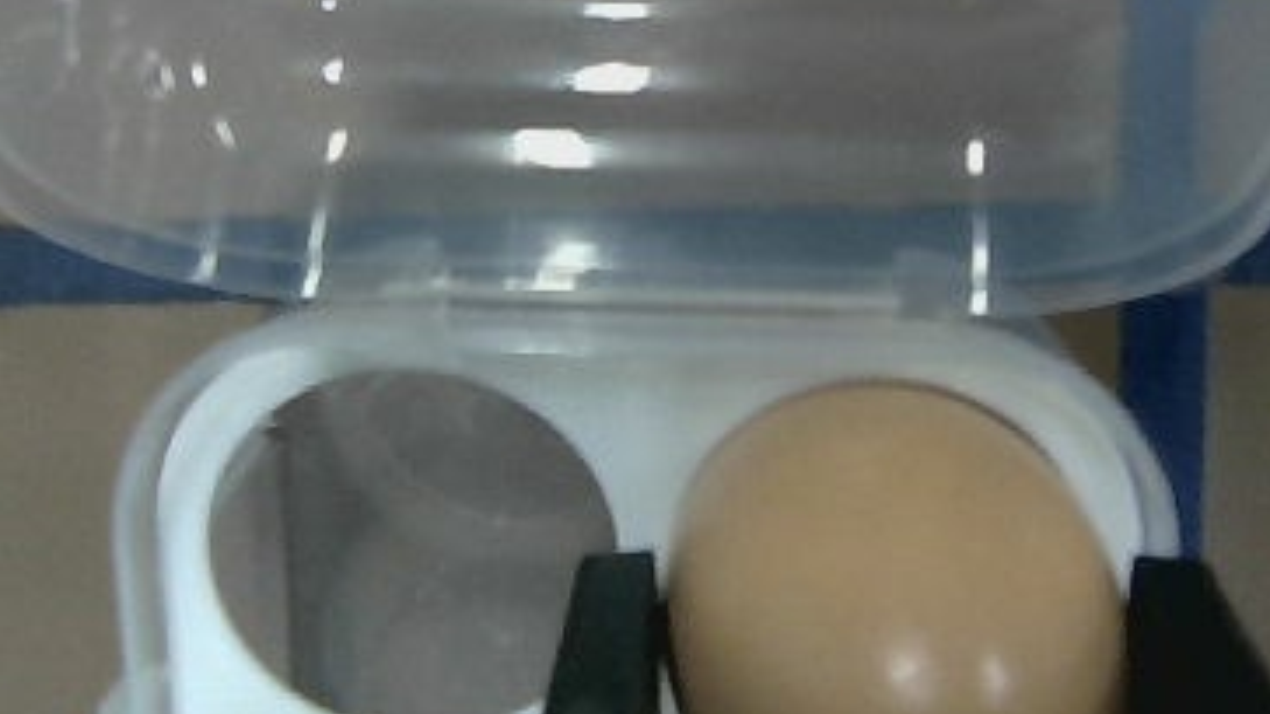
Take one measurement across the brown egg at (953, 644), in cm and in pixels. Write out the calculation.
Actual size ~ 3.8 cm
Endpoints: (673, 644), (1121, 644)
Size in the image = 1121 - 673 = 448 px
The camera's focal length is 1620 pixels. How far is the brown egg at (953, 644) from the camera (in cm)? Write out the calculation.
Depth = focal length * actual size / size in the image = 1620 * 3.8 / 448 = 13.7 cm
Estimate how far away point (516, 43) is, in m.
0.177
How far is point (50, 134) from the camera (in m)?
0.183
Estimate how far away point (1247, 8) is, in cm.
17.4
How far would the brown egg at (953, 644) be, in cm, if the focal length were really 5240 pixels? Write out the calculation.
Depth = focal length * actual size / size in the image = 5240 * 3.8 / 448 = 44.4 cm
